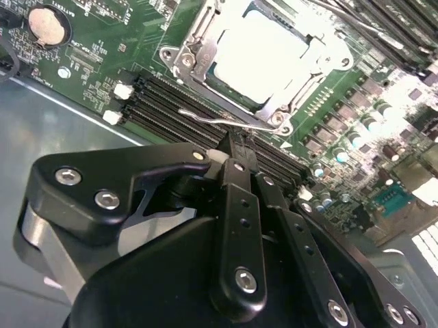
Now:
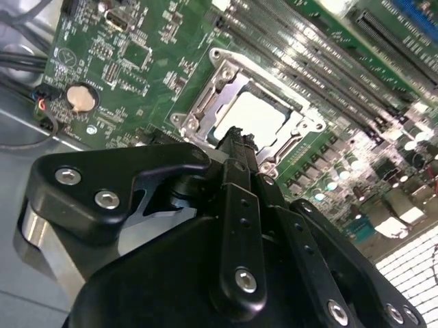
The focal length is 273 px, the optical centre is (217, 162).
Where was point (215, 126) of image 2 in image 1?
[215, 61]
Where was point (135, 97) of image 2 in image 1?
[115, 25]
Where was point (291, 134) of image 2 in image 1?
[311, 74]
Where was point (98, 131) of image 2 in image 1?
[72, 74]
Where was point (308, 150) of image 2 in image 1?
[331, 97]
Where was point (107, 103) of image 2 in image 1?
[81, 35]
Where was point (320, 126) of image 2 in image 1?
[347, 61]
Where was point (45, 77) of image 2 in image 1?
[1, 0]
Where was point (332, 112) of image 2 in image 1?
[362, 42]
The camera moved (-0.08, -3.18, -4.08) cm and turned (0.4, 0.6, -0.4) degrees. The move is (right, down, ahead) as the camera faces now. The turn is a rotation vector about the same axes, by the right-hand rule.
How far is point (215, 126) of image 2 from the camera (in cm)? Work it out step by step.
Match in image 1: (215, 61)
Lens distortion: small
With the camera's turn undone = (215, 61) rotated by (-0.4, -0.6, 0.4) degrees = (213, 63)
Shift in y = 63 − 126 = -63 px
Pixels from centre = 63 − 162 = -99 px
Depth = (focal length × move down − pixels from centre × move ahead) ÷ shift = (273 × (-3.18) − (-99) × (-4.08)) ÷ (-63) = (-868.14 − 403.92) ÷ (-63) = -1272.06 ÷ (-63) = 20.2 cm
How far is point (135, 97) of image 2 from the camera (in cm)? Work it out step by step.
Match in image 1: (115, 25)
Lens distortion: small
With the camera's turn undone = (115, 25) rotated by (-0.4, -0.6, 0.4) degrees = (113, 26)
Shift in y = 26 − 97 = -71 px
Pixels from centre = 26 − 162 = -136 px
Depth = (focal length × move down − pixels from centre × move ahead) ÷ shift = (273 × (-3.18) − (-136) × (-4.08)) ÷ (-71) = (-868.14 − 554.88) ÷ (-71) = -1423.02 ÷ (-71) = 20.0 cm
